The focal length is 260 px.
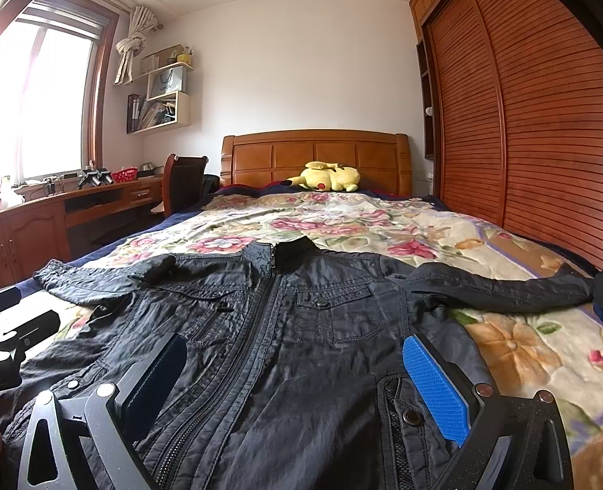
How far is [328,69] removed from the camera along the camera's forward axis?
172.7cm

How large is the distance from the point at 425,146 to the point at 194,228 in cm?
180.0

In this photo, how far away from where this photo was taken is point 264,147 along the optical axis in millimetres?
1854

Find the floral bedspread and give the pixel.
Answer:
(358,223)

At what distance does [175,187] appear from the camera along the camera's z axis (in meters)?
1.280

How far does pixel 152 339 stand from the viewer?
264 mm

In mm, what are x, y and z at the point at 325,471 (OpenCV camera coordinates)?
(16, 129, 105)

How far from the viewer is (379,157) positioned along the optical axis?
1.786 m

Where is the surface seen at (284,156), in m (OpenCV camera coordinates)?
(-0.126, -0.660, 1.844)

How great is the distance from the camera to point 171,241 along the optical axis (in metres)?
0.776

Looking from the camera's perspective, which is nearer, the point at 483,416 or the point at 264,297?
the point at 483,416

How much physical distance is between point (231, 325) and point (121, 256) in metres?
0.536

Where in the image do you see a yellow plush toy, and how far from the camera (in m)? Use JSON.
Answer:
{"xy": [330, 176], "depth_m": 1.639}

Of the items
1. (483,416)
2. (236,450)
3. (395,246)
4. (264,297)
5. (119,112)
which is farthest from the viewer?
(119,112)

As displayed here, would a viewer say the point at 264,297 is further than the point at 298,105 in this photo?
No

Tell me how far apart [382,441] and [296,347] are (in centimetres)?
15.5

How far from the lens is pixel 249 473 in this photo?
0.101 meters

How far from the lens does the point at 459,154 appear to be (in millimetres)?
1203

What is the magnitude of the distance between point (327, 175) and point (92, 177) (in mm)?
1560
